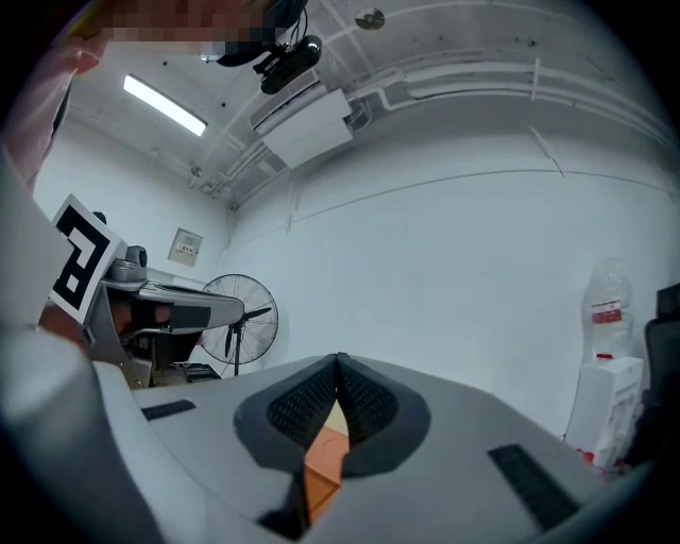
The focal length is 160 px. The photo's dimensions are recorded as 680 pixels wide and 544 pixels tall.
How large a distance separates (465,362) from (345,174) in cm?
177.0

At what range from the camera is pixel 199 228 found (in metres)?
2.072

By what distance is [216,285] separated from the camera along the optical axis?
3.738 ft

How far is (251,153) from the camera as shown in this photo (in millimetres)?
1627

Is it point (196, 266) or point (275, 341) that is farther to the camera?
point (196, 266)

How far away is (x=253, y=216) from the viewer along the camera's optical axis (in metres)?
2.223

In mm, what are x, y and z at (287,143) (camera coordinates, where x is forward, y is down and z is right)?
(1353, -1349, -542)

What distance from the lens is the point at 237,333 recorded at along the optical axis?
3.834 ft

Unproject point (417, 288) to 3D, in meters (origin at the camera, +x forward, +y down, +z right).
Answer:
(0.876, 0.082, 0.446)

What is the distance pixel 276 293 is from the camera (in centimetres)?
146.7

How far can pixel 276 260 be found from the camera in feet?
5.244

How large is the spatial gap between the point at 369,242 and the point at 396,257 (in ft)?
0.768

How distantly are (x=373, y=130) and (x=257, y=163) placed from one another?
1.536 meters

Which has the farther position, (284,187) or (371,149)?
(284,187)

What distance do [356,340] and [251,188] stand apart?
274.1cm

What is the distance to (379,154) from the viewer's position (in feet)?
4.324

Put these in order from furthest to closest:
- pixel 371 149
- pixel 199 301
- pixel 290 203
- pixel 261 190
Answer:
1. pixel 261 190
2. pixel 290 203
3. pixel 371 149
4. pixel 199 301

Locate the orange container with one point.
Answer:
(320,475)
